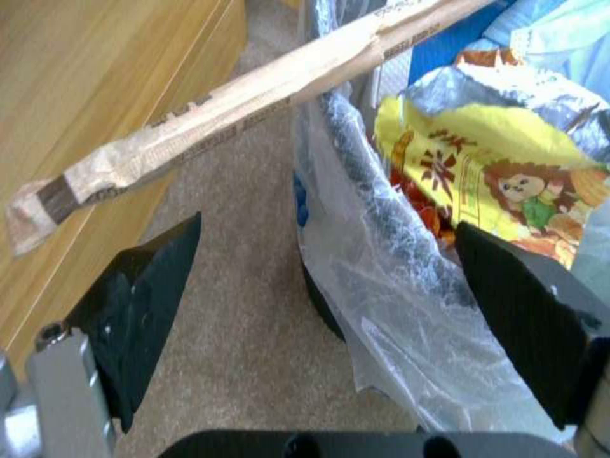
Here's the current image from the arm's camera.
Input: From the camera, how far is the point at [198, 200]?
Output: Roughly 38.2cm.
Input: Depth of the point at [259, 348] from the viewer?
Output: Looks like 34.0cm.
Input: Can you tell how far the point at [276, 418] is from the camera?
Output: Close to 32.2cm.
